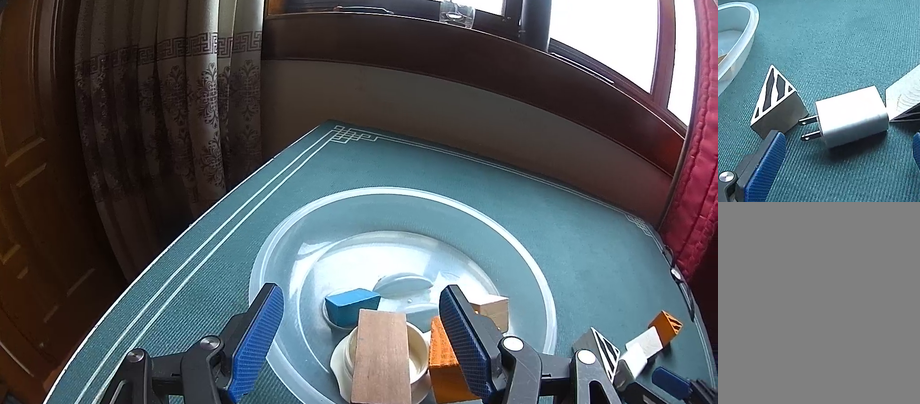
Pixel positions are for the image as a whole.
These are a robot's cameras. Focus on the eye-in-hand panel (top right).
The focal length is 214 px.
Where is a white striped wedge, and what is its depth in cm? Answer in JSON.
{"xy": [776, 106], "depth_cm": 13.4}
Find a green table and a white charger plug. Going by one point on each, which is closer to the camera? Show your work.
Green table: at (884, 12), depth ≈ 24.1 cm
White charger plug: at (853, 121), depth ≈ 12.5 cm
Compare the depths: 12.5 < 24.1
Closer: white charger plug
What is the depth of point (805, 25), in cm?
25.1
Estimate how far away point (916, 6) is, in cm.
24.0
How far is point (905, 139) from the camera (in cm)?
13.3
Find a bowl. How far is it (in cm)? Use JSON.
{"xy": [724, 19], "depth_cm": 28.3}
